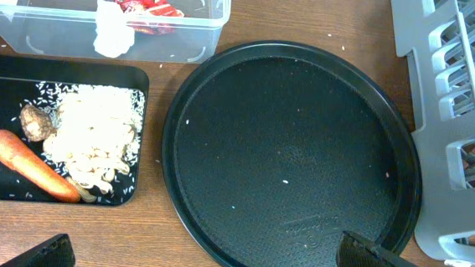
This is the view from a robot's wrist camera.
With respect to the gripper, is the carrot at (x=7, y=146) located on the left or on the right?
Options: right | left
left

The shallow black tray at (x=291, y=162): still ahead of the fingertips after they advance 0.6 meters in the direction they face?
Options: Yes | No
No

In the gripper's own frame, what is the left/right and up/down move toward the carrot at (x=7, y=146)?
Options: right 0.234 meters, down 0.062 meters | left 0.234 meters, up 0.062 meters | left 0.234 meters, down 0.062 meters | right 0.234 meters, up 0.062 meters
left 0.234 meters, down 0.062 meters

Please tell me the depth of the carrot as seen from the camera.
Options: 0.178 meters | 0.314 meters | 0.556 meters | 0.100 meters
0.314 meters

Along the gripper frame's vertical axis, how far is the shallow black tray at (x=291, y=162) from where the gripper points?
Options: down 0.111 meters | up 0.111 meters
down 0.111 meters

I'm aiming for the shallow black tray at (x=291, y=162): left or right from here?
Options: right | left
right

